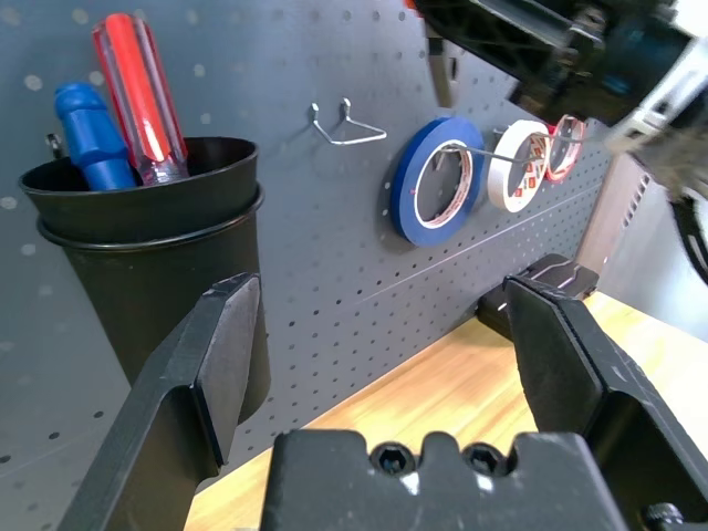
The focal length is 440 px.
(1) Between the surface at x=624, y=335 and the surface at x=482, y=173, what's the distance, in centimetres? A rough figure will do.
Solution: 32 cm
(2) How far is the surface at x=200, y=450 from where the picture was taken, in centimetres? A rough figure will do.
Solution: 9 cm
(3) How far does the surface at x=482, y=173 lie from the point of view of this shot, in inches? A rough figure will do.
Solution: 17 in
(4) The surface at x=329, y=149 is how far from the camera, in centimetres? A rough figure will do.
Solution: 30 cm
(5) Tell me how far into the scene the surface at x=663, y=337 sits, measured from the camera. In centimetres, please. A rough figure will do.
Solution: 56 cm
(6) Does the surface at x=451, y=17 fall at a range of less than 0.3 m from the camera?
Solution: Yes
